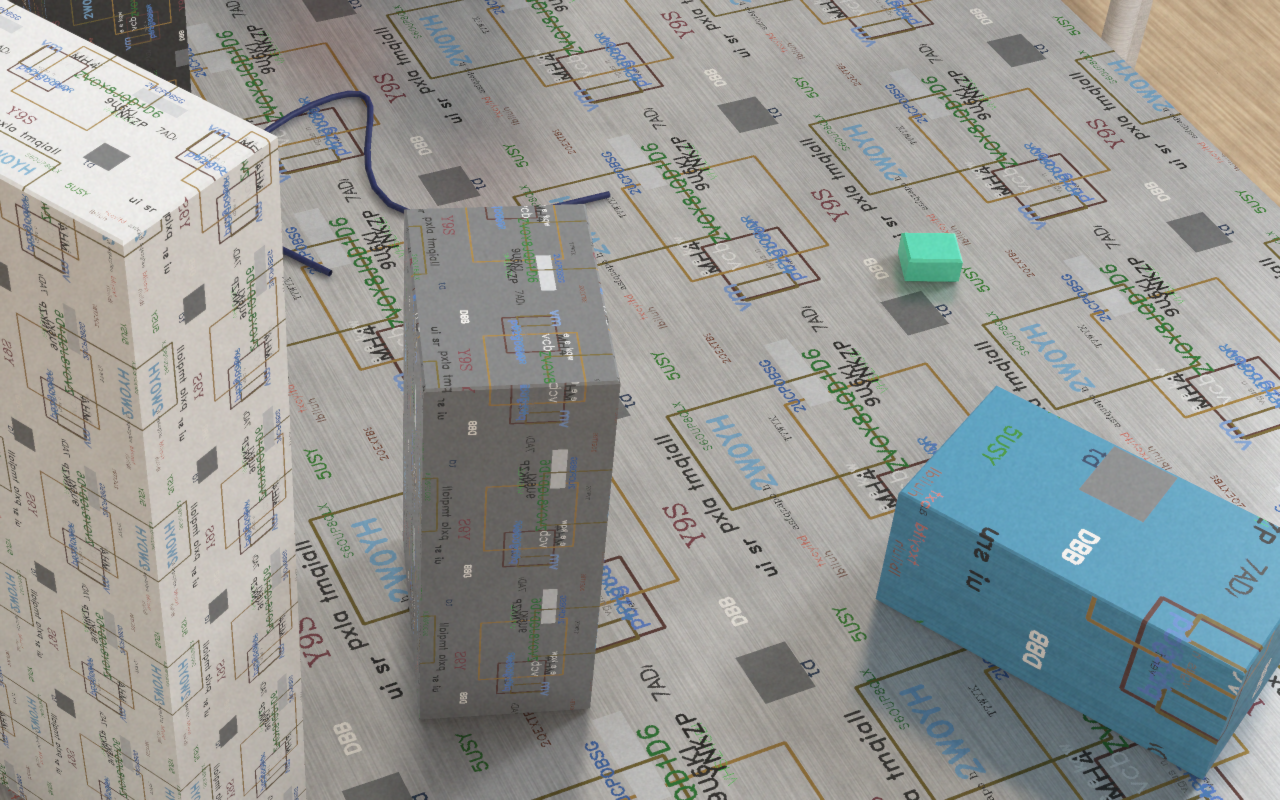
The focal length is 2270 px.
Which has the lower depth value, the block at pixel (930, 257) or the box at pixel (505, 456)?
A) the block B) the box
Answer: B
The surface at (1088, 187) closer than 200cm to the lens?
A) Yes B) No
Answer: A
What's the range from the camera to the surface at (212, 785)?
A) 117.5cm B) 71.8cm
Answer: B
